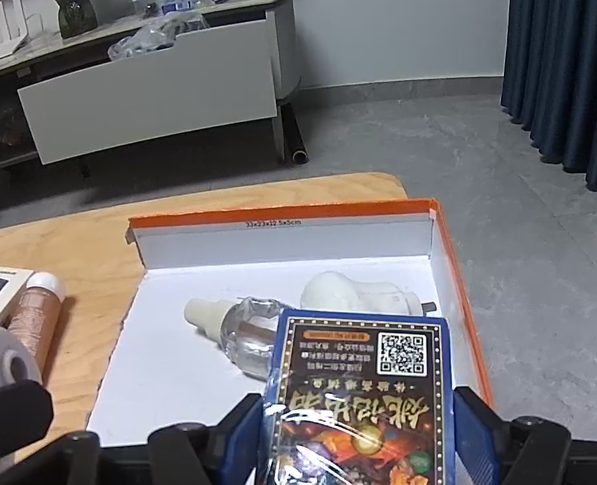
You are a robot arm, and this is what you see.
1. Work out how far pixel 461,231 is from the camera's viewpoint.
Its depth is about 102.1 centimetres.
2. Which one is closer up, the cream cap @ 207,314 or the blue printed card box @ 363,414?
Looks like the blue printed card box.
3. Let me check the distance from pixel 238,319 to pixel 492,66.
Best guess: 157.8 centimetres.
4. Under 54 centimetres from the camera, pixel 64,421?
Yes
